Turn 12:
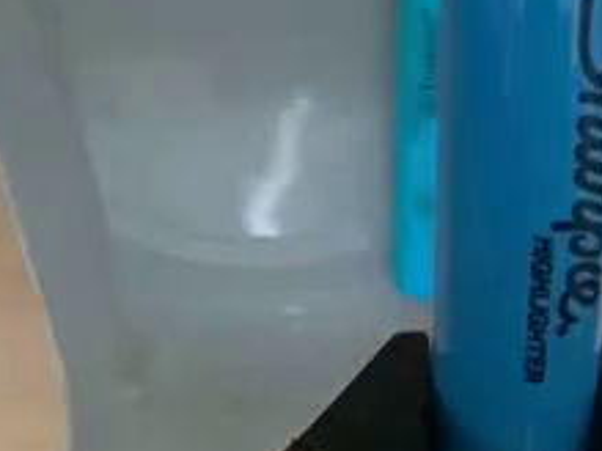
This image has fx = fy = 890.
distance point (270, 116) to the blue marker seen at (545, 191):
16.8 cm
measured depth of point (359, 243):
24.8 cm
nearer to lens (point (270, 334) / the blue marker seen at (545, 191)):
the blue marker seen at (545, 191)
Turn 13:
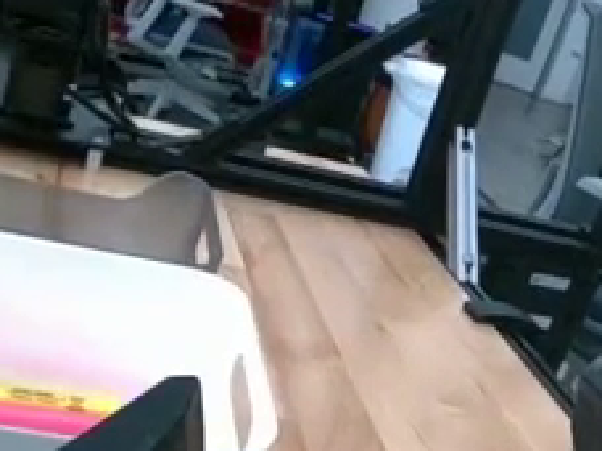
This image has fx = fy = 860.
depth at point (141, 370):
41.5 cm
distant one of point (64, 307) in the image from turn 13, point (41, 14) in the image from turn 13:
point (41, 14) in the image from turn 13
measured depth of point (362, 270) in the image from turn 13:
68.4 cm
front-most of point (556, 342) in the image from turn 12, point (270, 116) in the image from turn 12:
point (556, 342) in the image from turn 12
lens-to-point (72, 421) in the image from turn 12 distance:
24.4 cm
